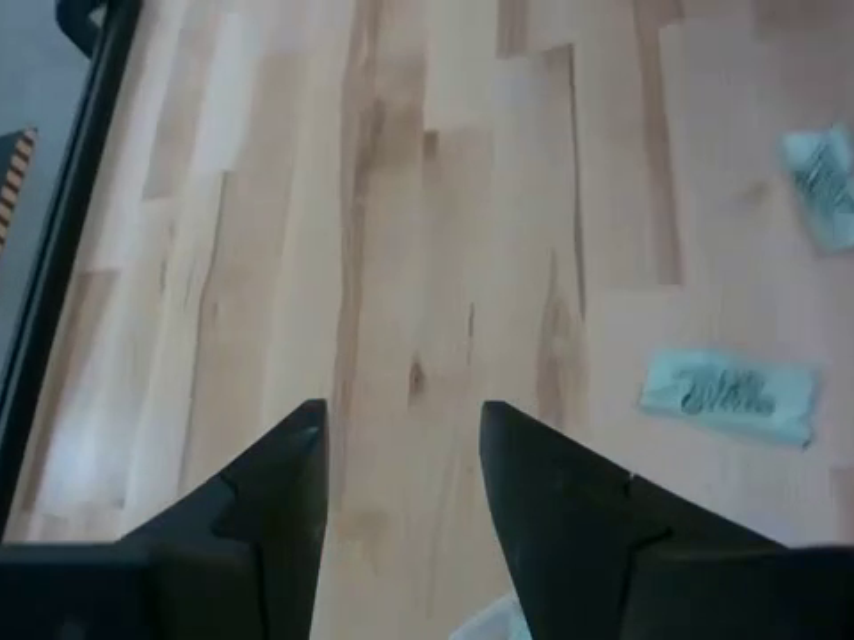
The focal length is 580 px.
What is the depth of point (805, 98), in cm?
27.1
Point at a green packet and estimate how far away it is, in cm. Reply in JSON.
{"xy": [749, 399], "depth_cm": 23.6}
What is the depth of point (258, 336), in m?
0.348
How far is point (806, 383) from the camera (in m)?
0.232
